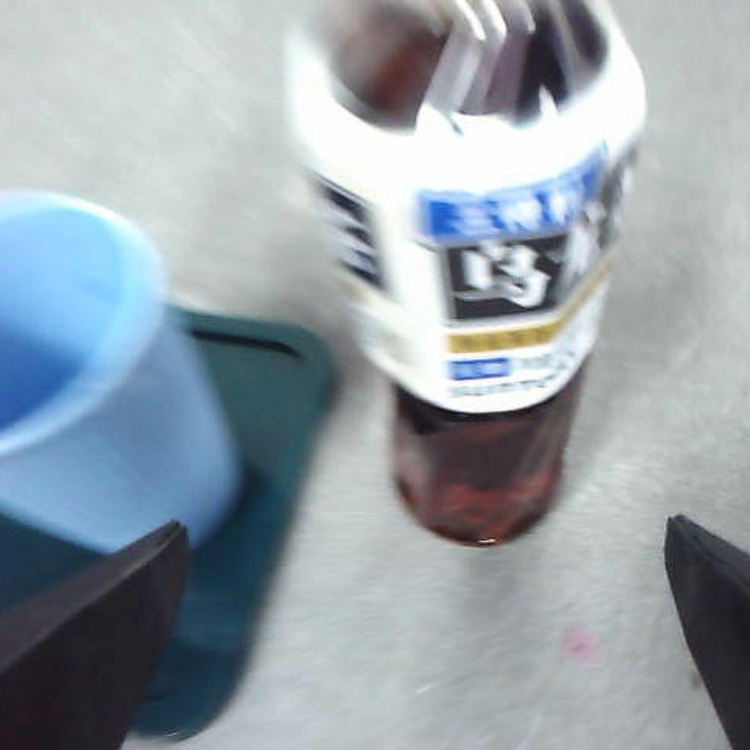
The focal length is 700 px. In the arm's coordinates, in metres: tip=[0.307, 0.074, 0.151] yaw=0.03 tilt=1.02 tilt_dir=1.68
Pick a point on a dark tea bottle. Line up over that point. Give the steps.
Dark tea bottle: pixel (478, 266)
Spot straight below the gripper: (479, 709)
Offset right in the picture ≈ 0.012 m
Offset up in the picture ≈ 0.040 m
Picture right, in the arm's axes = (cos(yaw), sin(yaw)) = (cos(0.03), sin(0.03)) = (1.000, 0.030)
Picture up, in the arm's axes = (-sin(yaw), cos(yaw)) = (-0.030, 1.000)
Move = offset right * picture right + offset up * picture up = 0.012 * (1.000, 0.030) + 0.040 * (-0.030, 1.000) = (0.011, 0.040) m
Target = tip + move = (0.307, 0.074) + (0.011, 0.040) = (0.318, 0.114) m
Length of the move = sqrt(0.011^2 + 0.040^2) = 0.041 m
Lined up already (within 0.02 m)? 0.041 >= 0.02, so no
